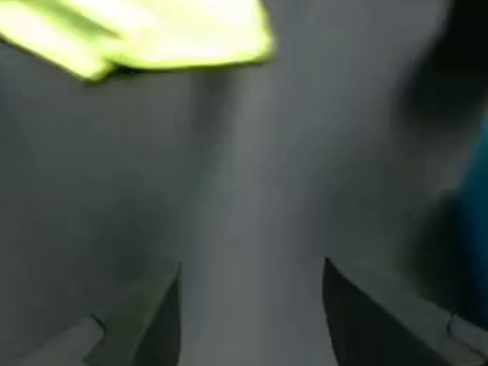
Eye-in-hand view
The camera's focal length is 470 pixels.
**Question:** How much reach is still needed along the approach axis to get level with the lime green towel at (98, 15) in centimeters? Tell me briefly.
**Answer:** About 35.2 centimeters.

**Question:** On which side, left or right, of the fingers is the lime green towel? Tell me briefly.
**Answer:** My answer: left.

**Question:** Relative to the claw's center line in the wrist camera, how far up or down is the lime green towel in centimeters? Tell me briefly.
**Answer:** 6.2 centimeters up in the wrist view.

